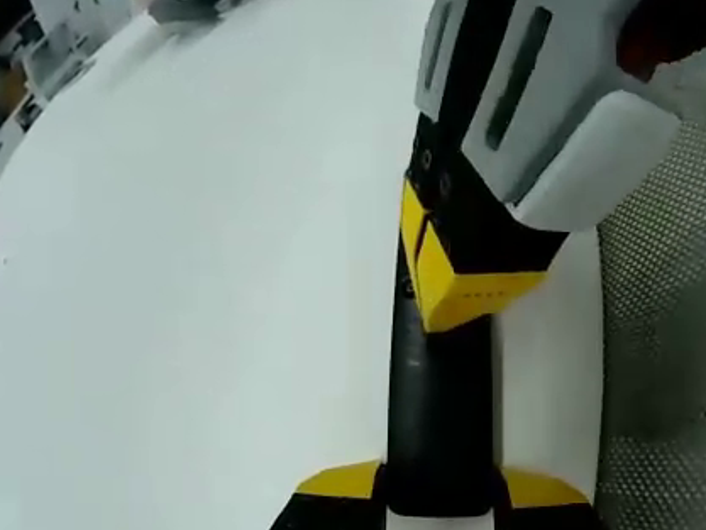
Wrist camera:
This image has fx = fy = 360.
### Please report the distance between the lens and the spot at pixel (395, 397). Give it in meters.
About 0.124 meters.

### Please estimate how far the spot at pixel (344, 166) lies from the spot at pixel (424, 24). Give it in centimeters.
About 18.4 centimeters.

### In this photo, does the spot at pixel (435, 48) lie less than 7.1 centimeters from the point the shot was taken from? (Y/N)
N.

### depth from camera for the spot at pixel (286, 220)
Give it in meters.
About 0.185 meters.

